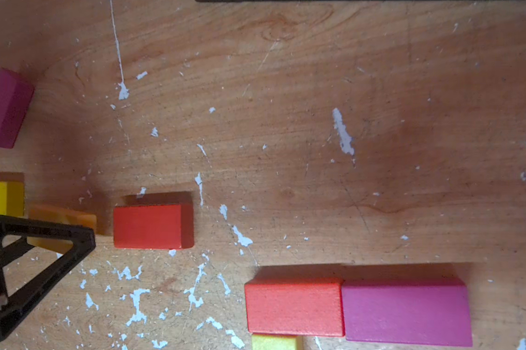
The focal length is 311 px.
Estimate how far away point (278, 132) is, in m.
0.200
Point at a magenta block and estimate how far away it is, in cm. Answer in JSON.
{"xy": [406, 310], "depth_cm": 16.0}
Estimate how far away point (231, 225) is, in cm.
21.3
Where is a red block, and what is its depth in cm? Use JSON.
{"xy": [292, 307], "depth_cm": 18.2}
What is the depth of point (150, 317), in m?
0.238
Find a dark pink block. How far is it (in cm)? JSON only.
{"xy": [6, 107], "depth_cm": 27.4}
